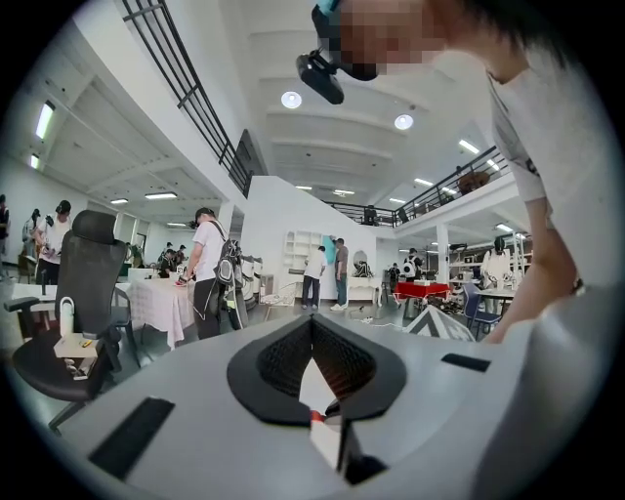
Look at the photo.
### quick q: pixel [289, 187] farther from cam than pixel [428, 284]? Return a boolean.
true

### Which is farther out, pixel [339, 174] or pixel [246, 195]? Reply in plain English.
Of the pair pixel [339, 174] and pixel [246, 195], the one farther out is pixel [339, 174].

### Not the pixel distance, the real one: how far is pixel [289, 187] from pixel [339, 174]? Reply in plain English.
As the crow flies, pixel [289, 187] to pixel [339, 174] is 384 cm.

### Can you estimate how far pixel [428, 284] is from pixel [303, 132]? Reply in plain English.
Going straight from pixel [303, 132] to pixel [428, 284] covers 608 cm.

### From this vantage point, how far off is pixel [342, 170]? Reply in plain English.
The camera sees pixel [342, 170] at a depth of 654 cm.

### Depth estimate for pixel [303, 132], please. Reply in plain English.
The camera sees pixel [303, 132] at a depth of 470 cm.

